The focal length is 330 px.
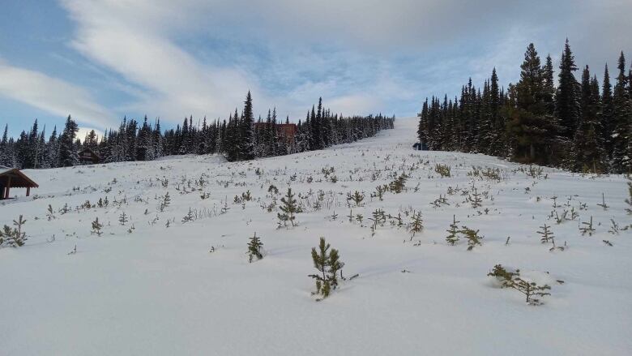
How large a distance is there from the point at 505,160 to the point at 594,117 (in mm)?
30102

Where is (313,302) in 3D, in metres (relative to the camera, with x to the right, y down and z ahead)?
(-0.03, 1.14, 3.06)

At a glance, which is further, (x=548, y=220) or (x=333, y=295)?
(x=548, y=220)

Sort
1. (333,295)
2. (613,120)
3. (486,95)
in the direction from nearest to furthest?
(333,295) < (613,120) < (486,95)

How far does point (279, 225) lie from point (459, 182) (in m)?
6.28

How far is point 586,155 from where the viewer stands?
25.2 meters

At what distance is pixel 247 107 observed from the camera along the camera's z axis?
62938 mm

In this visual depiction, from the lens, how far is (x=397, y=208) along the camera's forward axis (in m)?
6.95

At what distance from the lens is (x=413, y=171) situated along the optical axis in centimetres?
1569

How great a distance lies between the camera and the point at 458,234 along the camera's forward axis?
484cm

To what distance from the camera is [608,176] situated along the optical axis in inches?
374

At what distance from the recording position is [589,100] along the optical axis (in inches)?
1896

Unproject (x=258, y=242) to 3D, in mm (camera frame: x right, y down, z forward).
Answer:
(-820, 906, 4727)

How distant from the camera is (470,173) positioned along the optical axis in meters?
12.0

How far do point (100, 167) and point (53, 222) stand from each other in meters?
32.6

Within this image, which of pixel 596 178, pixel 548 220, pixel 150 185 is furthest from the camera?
pixel 150 185

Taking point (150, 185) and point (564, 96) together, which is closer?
point (150, 185)

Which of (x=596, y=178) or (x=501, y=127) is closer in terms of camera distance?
(x=596, y=178)

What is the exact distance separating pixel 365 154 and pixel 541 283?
922 inches

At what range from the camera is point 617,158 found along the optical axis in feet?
119

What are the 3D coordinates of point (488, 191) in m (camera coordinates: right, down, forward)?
(3.87, 0.31, 7.51)

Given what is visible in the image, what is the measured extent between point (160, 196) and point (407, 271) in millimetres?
11034

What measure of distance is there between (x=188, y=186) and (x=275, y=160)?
1293 cm
